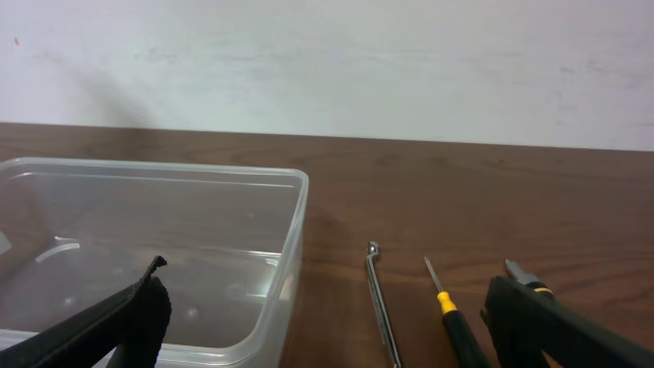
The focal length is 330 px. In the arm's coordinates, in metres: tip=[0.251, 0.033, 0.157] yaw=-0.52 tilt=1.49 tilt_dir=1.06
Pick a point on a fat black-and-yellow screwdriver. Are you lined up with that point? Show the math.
Fat black-and-yellow screwdriver: pixel (466, 348)
Spot straight below the gripper: below the image
Offset right in the image ≈ 0.099 m
Offset up in the image ≈ 0.090 m
Image right, in the arm's axes = (cos(yaw), sin(yaw)) = (cos(-0.52), sin(-0.52)) = (0.868, -0.497)
Image up, in the arm's axes = (-sin(yaw), cos(yaw)) = (0.497, 0.868)
Move = offset right × image right + offset up × image up = 0.099 × (0.868, -0.497) + 0.090 × (0.497, 0.868) = (0.131, 0.029) m
Goal = tip + move = (0.251, 0.033) + (0.131, 0.029) = (0.382, 0.062) m
Distance to move = √(0.131² + 0.029²) = 0.134 m
Lined up (within 0.02 m)? 0.134 ≥ 0.02, so no
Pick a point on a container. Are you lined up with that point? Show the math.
Container: pixel (96, 215)
Spot straight below the gripper: below the image
Offset right in the image ≈ -0.259 m
Offset up in the image ≈ 0.231 m
Image right, in the arm's axes = (cos(yaw), sin(yaw)) = (cos(-0.52), sin(-0.52)) = (0.868, -0.497)
Image up, in the arm's axes = (-sin(yaw), cos(yaw)) = (0.497, 0.868)
Move = offset right × image right + offset up × image up = -0.259 × (0.868, -0.497) + 0.231 × (0.497, 0.868) = (-0.110, 0.329) m
Goal = tip + move = (0.251, 0.033) + (-0.110, 0.329) = (0.141, 0.362) m
Distance to move = √((-0.110)² + 0.329²) = 0.347 m
Lined up (within 0.02 m)? 0.347 ≥ 0.02, so no
